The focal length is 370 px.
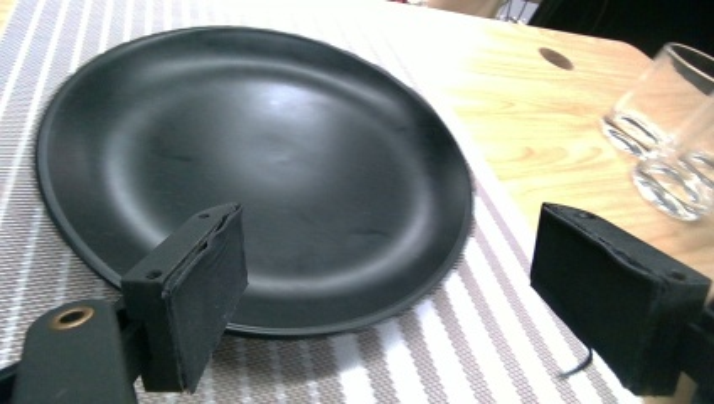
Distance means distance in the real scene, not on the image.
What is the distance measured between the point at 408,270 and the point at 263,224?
7.3 cm

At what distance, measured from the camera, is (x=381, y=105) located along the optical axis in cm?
25.3

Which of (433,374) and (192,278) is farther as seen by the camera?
(433,374)

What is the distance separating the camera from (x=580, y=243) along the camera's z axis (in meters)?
0.073

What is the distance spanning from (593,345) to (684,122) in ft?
1.051

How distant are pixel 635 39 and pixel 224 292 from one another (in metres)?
1.661

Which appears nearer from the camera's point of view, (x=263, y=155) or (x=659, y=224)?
(x=263, y=155)

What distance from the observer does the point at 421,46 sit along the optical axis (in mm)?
371

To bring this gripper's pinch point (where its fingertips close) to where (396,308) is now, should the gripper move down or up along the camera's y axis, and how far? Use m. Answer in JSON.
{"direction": "down", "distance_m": 0.035}

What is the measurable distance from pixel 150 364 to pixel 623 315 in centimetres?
8.3

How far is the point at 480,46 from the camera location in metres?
0.418

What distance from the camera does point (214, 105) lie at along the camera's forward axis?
217 mm

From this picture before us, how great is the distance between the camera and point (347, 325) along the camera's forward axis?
13.6 cm

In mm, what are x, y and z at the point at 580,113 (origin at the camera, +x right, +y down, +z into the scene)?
(235, -92, 380)

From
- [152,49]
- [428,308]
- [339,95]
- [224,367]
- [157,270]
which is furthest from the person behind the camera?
[339,95]

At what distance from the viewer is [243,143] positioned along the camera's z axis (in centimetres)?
20.7

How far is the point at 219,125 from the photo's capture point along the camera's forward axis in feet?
0.685

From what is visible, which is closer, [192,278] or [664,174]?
[192,278]

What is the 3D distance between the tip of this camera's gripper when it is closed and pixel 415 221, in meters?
0.091

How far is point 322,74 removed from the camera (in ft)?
0.844

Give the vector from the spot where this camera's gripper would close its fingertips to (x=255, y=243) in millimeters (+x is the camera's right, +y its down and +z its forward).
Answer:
(-57, 12, 57)

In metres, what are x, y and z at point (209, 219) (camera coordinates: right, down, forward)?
(-0.033, 0.004, 0.081)

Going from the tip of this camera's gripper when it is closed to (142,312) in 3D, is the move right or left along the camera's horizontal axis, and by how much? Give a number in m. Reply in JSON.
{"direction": "left", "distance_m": 0.045}

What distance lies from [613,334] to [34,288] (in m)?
0.186

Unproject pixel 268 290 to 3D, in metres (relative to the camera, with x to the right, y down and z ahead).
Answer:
(-0.037, 0.037, 0.154)

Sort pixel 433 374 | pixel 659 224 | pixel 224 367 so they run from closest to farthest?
1. pixel 224 367
2. pixel 433 374
3. pixel 659 224

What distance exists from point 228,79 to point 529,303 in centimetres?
22.5
